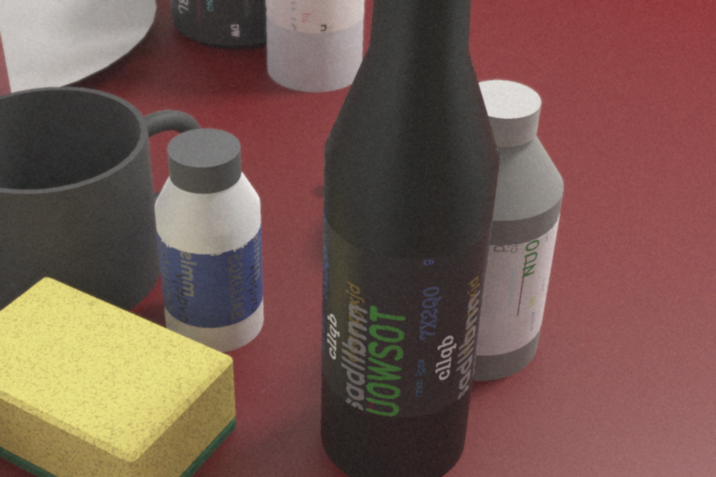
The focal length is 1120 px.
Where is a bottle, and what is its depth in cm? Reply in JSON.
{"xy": [209, 242], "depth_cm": 46.4}
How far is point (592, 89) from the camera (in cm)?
70.5
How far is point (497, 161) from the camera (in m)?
0.38
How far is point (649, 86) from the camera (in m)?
0.71
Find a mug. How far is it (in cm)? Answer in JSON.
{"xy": [87, 216], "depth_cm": 47.9}
